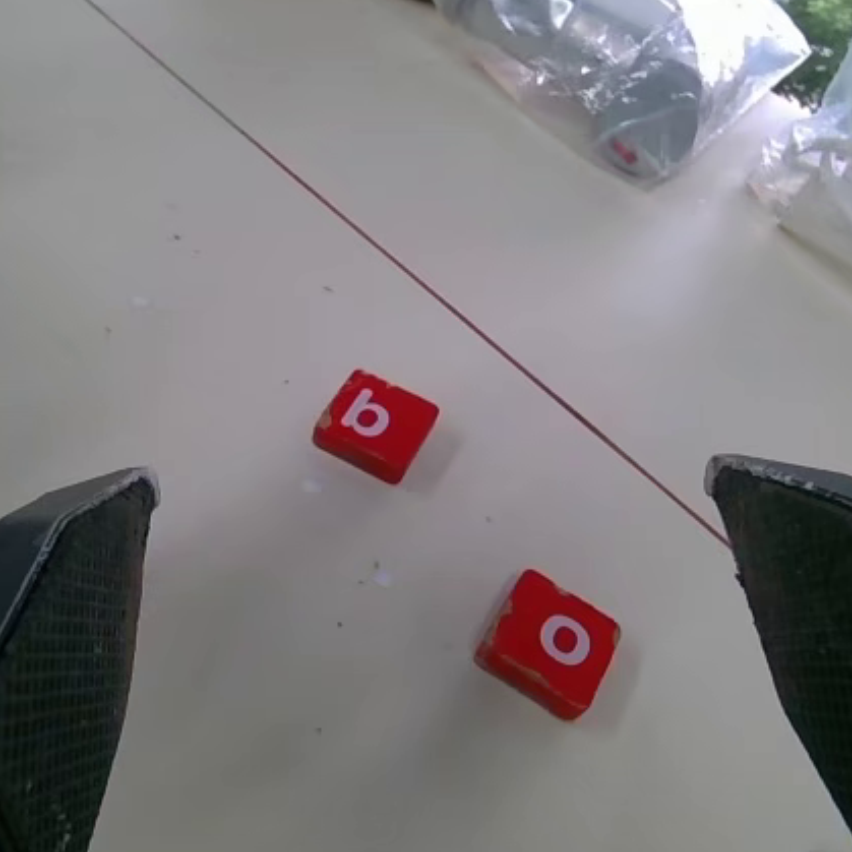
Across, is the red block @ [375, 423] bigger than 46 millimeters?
no
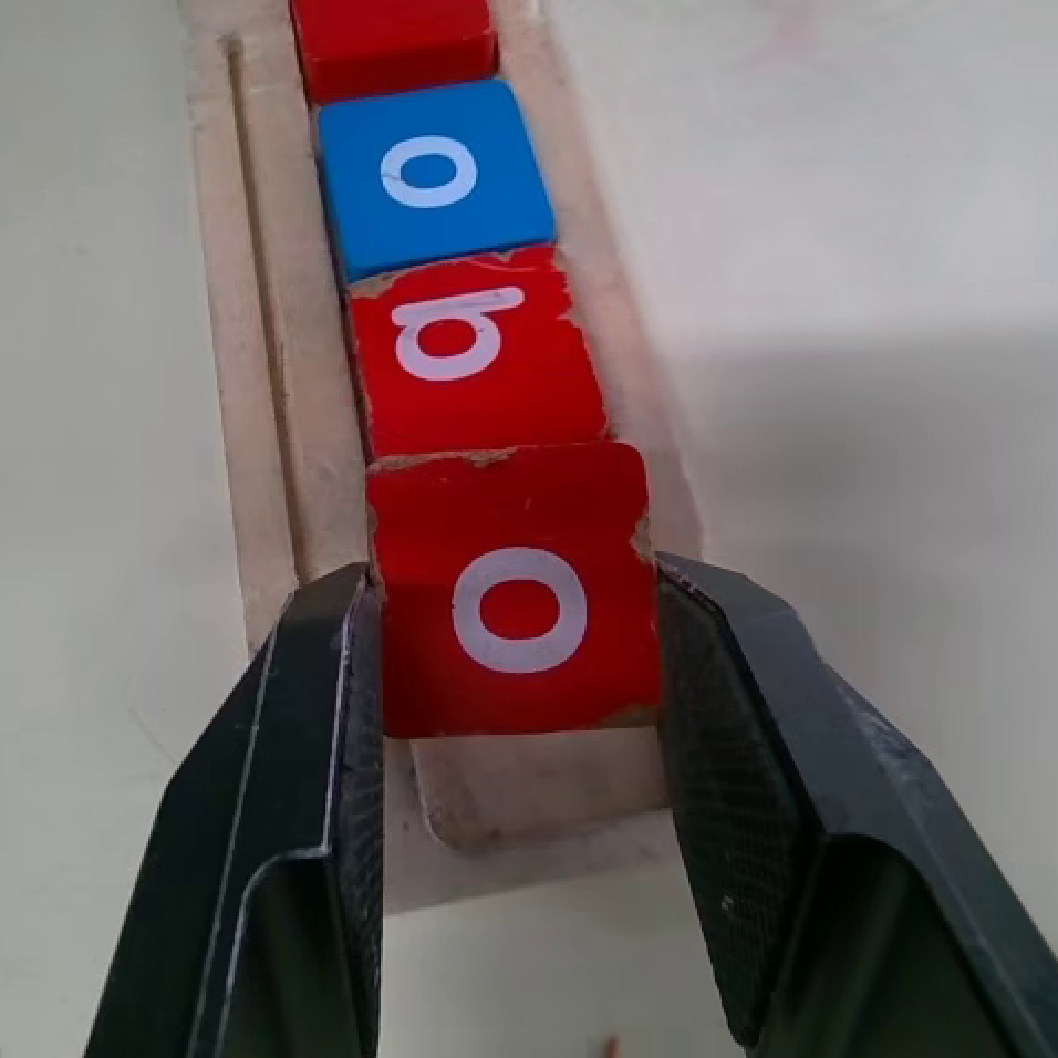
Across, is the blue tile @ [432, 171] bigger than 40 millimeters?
no
